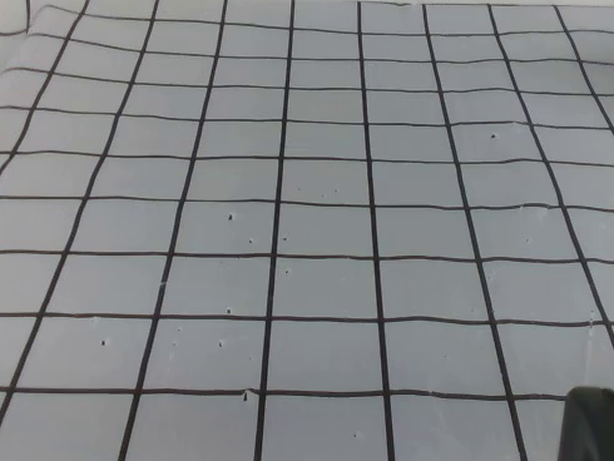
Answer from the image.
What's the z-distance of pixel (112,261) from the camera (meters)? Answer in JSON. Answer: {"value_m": 0.431}
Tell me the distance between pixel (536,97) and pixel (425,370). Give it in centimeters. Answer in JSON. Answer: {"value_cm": 29.3}
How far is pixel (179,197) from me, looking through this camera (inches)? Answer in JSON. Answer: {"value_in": 18.9}
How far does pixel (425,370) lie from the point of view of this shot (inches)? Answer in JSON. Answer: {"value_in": 14.4}
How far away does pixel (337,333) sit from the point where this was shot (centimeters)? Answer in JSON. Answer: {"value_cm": 38.4}
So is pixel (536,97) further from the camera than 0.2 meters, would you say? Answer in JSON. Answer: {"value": true}
